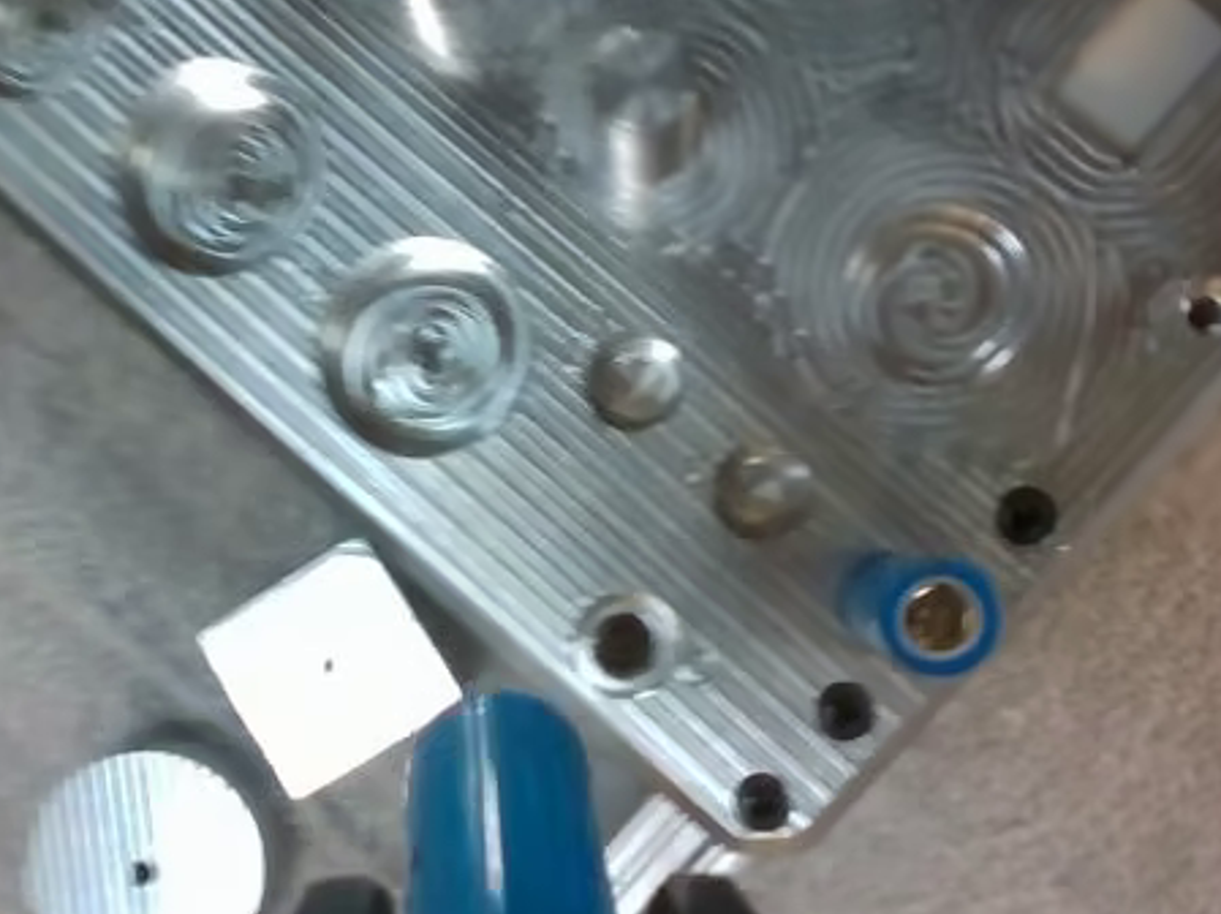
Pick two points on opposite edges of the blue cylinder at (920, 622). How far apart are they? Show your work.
Actual size ~ 1.7 cm
Endpoints: (917, 672), (926, 558)
Apparent size = sqrt((926 - 917)**2 + (672 - 558)**2) = 114 px
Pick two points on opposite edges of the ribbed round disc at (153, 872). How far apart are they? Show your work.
Actual size ~ 5.0 cm
Endpoints: (31, 852), (262, 890)
Apparent size = sqrt((262 - 31)**2 + (890 - 852)**2) = 234 px
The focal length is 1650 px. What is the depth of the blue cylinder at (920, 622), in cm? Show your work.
Distance = focal length * actual size / apparent size = 1650 * 1.7 / 114 = 24.6 cm
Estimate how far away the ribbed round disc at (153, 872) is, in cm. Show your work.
Distance = focal length * actual size / apparent size = 1650 * 5.0 / 234 = 35.3 cm
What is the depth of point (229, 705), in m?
0.37
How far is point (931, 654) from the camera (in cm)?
25.1
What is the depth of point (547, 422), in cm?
30.4
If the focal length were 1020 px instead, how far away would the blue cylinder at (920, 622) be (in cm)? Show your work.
Distance = focal length * actual size / apparent size = 1020 * 1.7 / 114 = 15.2 cm
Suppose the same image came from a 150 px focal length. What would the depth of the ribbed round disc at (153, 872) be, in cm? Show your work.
Distance = focal length * actual size / apparent size = 150 * 5.0 / 234 = 3.2 cm
